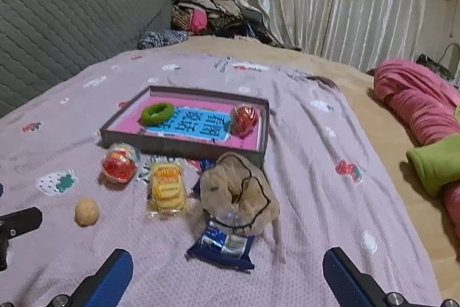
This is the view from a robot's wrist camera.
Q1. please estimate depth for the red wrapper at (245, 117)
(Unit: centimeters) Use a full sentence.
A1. From where the picture was taken, the red wrapper at (245, 117) is about 41.9 cm away.

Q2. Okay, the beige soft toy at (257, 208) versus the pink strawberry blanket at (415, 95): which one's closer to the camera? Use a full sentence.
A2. Of the beige soft toy at (257, 208) and the pink strawberry blanket at (415, 95), the lower depth value goes to the beige soft toy.

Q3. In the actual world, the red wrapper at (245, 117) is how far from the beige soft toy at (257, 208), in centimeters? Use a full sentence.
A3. The distance from the red wrapper at (245, 117) to the beige soft toy at (257, 208) is 23.3 cm.

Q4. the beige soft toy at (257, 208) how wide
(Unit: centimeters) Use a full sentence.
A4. Width-wise, the beige soft toy at (257, 208) comes in at 8.8 cm.

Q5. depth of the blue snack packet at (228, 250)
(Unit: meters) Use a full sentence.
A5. The camera is separated from the blue snack packet at (228, 250) by 0.222 m.

